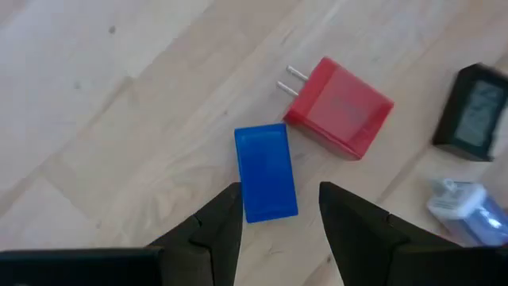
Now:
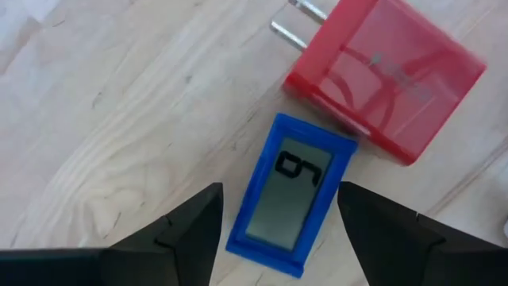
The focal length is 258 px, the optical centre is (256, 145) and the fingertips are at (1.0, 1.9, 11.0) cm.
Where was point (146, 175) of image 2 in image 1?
[195, 175]
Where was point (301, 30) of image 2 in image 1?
[293, 85]
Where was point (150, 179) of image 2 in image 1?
[198, 178]
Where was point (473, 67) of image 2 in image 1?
[387, 104]
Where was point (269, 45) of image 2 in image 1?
[274, 94]
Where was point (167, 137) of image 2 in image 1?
[211, 150]
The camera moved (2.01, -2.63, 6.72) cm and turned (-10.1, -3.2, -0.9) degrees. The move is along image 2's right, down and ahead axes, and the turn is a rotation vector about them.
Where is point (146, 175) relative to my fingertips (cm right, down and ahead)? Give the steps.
Same point in image 1: (195, 175)
Lens distortion: small
Corrected for the turn = (195, 175) rotated by (10.1, 3.2, 0.9) degrees = (210, 128)
Parallax in x = 210 - 146 = 64 px
Pixels from centre = 210 - 256 = -46 px
Depth = (focal length * move right - pixels from centre * move ahead) / parallax = (258 * 2.01 - (-46) * 6.72) / 64 = (518.58 - (-309.12)) / 64 = 827.7 / 64 = 12.9 cm
Right of the camera = (x - centre x) * depth / focal length = (146 - 256) * 12.9 / 258 = -5.5 cm
Down from the camera = (y - centre y) * depth / focal length = (175 - 145) * 12.9 / 258 = 1.5 cm
Offset = (right, down, depth) - fingertips = (-5.5, 1.5, 12.9) - (1.0, 1.9, 11.0) = (-6.5, -0.4, 1.9) cm
Between the fingers? no
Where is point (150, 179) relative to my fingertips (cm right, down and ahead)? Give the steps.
Same point in image 1: (198, 178)
Lens distortion: small
Corrected for the turn = (198, 178) rotated by (10.1, 3.2, 0.9) degrees = (213, 131)
Parallax in x = 213 - 150 = 63 px
Pixels from centre = 213 - 256 = -43 px
Depth = (focal length * move right - pixels from centre * move ahead) / parallax = (258 * 2.01 - (-43) * 6.72) / 63 = (518.58 - (-288.96)) / 63 = 807.54 / 63 = 12.8 cm
Right of the camera = (x - centre x) * depth / focal length = (150 - 256) * 12.8 / 258 = -5.3 cm
Down from the camera = (y - centre y) * depth / focal length = (179 - 145) * 12.8 / 258 = 1.7 cm
Offset = (right, down, depth) - fingertips = (-5.3, 1.7, 12.8) - (1.0, 1.9, 11.0) = (-6.3, -0.2, 1.8) cm
Between the fingers? no
